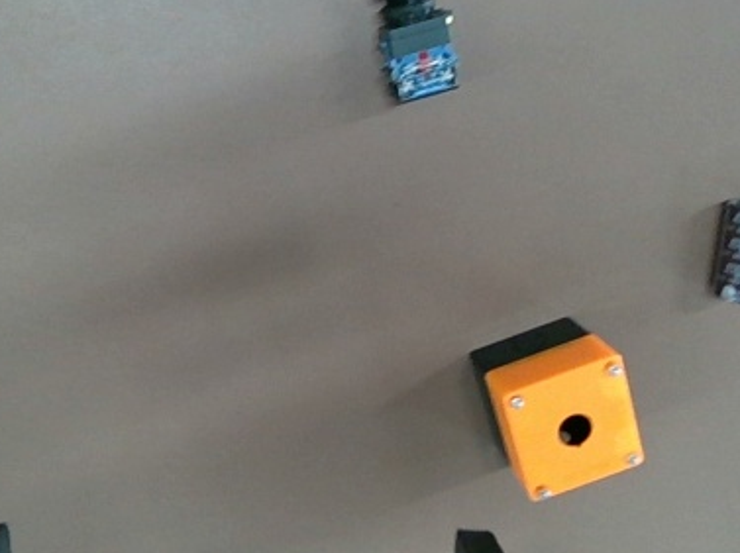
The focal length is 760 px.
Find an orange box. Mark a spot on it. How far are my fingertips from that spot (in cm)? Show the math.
Where the fingertips would meet: at (239, 550), depth ≈ 16.4 cm
Orange box: at (562, 418), depth ≈ 44.2 cm
Forward = object depth − fingertip depth = 44.2 − 16.4 = 27.8 cm
Right of the fingertips ≈ 17.0 cm
Down from the fingertips ≈ 2.5 cm
Straight-line distance = √(forward² + right² + down²) = √(27.8² + 17.0² + 2.5²) = 32.7 cm
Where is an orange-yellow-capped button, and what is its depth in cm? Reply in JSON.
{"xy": [411, 26], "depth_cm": 39.8}
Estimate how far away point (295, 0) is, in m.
0.414
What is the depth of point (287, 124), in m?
0.434
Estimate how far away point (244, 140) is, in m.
0.435
